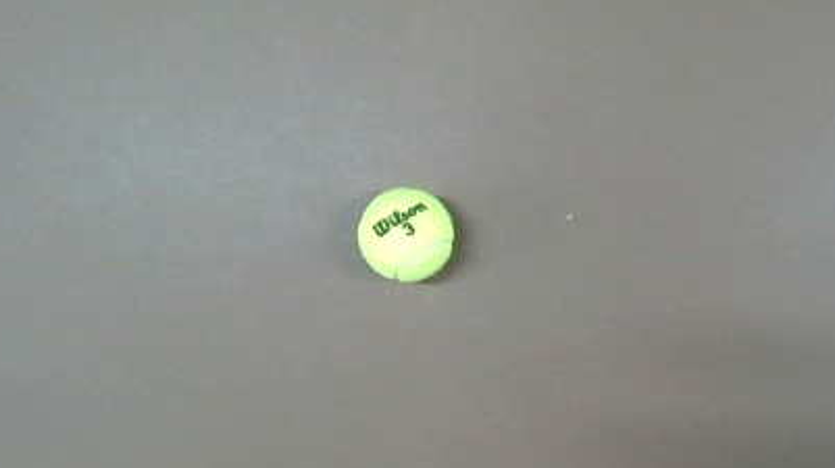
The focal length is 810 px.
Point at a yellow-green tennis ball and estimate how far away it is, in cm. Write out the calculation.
Position in the image: (405, 231)
Edges: (359, 235), (452, 235)
Size in pixels = 452 − 359 = 93 px
True size ≈ 6.6 cm
Distance = focal length × true size ÷ size in pixels = 810 × 6.6 ÷ 93 = 57.5 cm
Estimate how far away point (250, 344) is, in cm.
62.6
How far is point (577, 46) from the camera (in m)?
0.618
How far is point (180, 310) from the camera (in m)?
0.624
